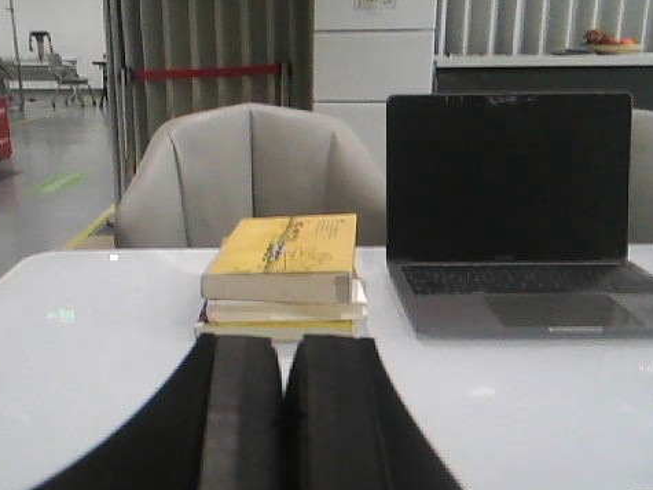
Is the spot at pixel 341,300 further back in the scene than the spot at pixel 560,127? Nope.
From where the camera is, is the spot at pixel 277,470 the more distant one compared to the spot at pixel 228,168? Nope.
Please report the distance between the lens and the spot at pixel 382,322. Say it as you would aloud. Six hundred ninety-nine millimetres.
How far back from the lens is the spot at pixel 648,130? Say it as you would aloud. One thousand one hundred thirty-eight millimetres.
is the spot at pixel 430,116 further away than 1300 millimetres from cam Nope.
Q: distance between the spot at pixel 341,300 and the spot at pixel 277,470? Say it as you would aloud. Five hundred sixty-two millimetres.
